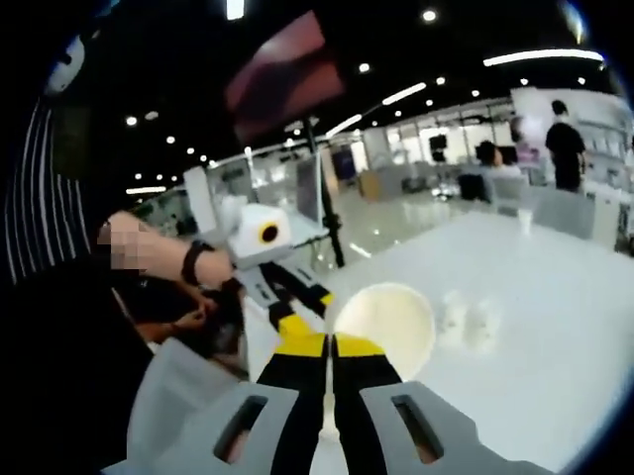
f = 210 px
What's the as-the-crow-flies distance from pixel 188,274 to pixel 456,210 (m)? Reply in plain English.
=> ~4.037 m
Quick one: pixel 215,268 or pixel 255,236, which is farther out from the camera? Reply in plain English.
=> Pixel 215,268 is farther.
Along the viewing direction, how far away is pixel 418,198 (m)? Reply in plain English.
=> 4.477 m, roughly.
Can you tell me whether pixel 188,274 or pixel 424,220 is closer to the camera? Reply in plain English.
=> It looks like pixel 188,274 is nearer.
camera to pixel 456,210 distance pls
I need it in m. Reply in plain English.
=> Roughly 3.324 m from the viewpoint.
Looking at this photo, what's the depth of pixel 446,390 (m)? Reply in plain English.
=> 0.232 m or so.
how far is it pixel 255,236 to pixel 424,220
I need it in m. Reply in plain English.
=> That's roughly 3.461 m.
